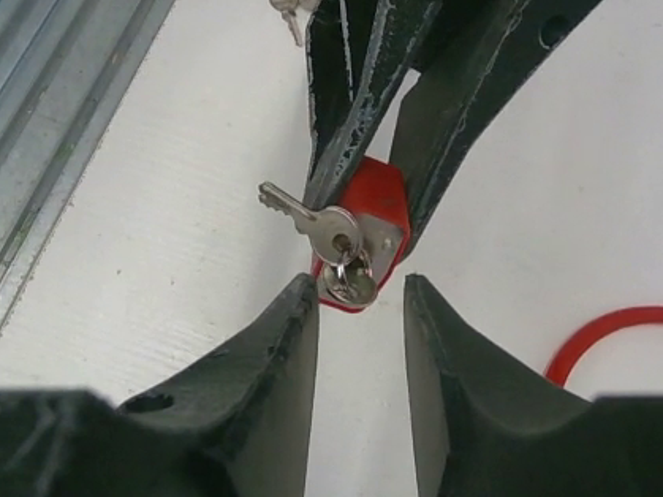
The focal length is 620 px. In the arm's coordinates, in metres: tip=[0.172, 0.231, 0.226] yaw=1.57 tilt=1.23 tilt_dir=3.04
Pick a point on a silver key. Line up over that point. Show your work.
Silver key: at (331, 228)
Where the gripper would land: (353, 295)
Error right in the image ≈ -0.008 m
Error up in the image ≈ 0.016 m
Image right, in the arm's axes = (cos(yaw), sin(yaw)) = (cos(1.57), sin(1.57)) = (0.001, 1.000)
Image up, in the arm's axes = (-sin(yaw), cos(yaw)) = (-1.000, 0.001)
Move = error right * image right + error up * image up = -0.008 * (0.001, 1.000) + 0.016 * (-1.000, 0.001) = (-0.016, -0.008) m
Goal = tip + move = (0.172, 0.231) + (-0.016, -0.008) = (0.156, 0.223) m
Distance to move = sqrt((-0.016)^2 + (-0.008)^2) = 0.018 m
Lined up to begin with (within 0.02 m)? 0.018 < 0.02, so yes
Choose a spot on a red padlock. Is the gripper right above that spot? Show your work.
Red padlock: at (374, 197)
Where the gripper would land: (353, 295)
Error right in the image ≈ 0.004 m
Error up in the image ≈ 0.027 m
Image right, in the arm's axes = (cos(yaw), sin(yaw)) = (cos(1.57), sin(1.57)) = (0.001, 1.000)
Image up, in the arm's axes = (-sin(yaw), cos(yaw)) = (-1.000, 0.001)
Move = error right * image right + error up * image up = 0.004 * (0.001, 1.000) + 0.027 * (-1.000, 0.001) = (-0.027, 0.004) m
Goal = tip + move = (0.172, 0.231) + (-0.027, 0.004) = (0.145, 0.235) m
Distance to move = sqrt((-0.027)^2 + 0.004^2) = 0.027 m
Lined up (within 0.02 m)? 0.027 >= 0.02, so no
